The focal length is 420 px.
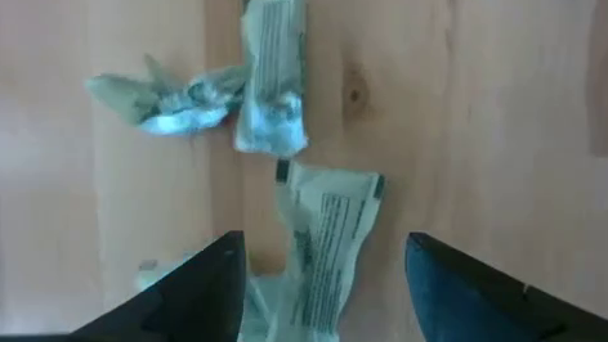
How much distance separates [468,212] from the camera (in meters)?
0.119

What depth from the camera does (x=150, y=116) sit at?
0.125 m

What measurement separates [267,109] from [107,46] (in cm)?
6.7

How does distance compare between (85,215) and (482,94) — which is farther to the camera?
(85,215)

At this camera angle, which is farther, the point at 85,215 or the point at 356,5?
the point at 85,215

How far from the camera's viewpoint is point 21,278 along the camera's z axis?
15.3 cm

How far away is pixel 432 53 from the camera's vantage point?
0.119 m

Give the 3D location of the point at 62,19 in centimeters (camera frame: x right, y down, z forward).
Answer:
(-8.5, -5.3, 14.3)

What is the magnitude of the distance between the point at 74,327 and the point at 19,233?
1.61 inches

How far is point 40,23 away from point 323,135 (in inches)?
4.33

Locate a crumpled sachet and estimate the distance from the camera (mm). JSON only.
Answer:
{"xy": [318, 264], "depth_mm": 123}

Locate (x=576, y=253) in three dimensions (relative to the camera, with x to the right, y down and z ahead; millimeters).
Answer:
(73, 22, 113)

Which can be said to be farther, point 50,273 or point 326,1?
point 50,273

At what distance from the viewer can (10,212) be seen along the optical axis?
0.499 feet

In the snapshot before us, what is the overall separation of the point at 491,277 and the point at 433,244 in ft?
0.065

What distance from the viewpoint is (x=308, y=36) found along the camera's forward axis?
12.6 cm

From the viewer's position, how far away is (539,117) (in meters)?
0.114

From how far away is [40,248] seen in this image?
15.0 cm
